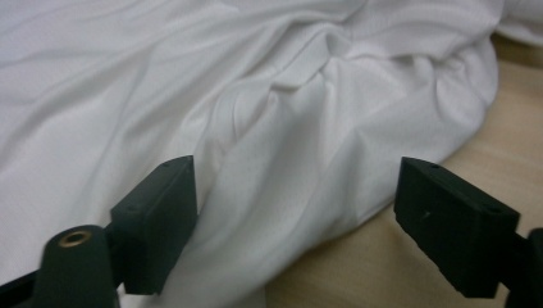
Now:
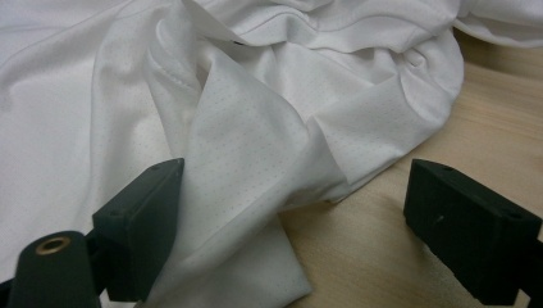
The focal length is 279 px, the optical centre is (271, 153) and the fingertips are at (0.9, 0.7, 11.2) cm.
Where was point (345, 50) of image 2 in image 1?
[382, 55]
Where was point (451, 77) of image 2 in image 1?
[488, 81]
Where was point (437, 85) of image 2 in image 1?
[474, 89]
